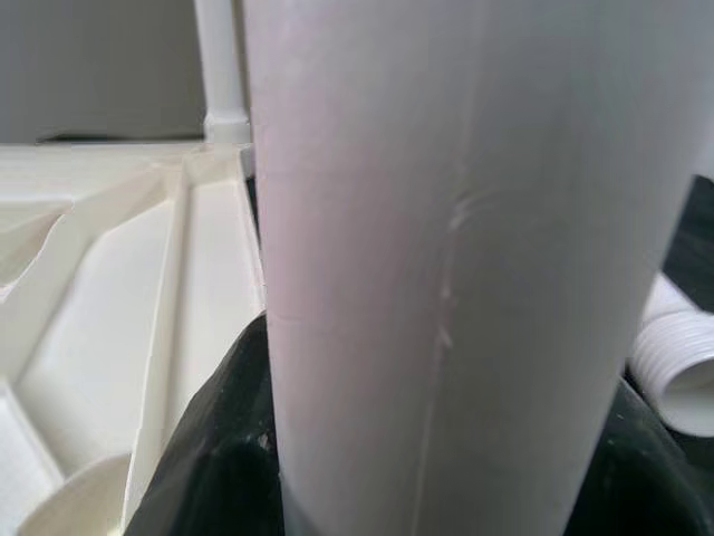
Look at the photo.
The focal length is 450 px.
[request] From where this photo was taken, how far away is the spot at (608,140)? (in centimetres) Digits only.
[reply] 4.5
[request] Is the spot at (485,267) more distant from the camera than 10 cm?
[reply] Nope.
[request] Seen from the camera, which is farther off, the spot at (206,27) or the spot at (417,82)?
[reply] spot at (206,27)
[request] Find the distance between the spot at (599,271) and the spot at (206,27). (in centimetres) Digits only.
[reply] 47.7
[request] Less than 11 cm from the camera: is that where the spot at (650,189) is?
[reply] Yep.
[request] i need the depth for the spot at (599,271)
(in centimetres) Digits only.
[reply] 5.1
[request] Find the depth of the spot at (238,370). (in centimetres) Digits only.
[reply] 6.6
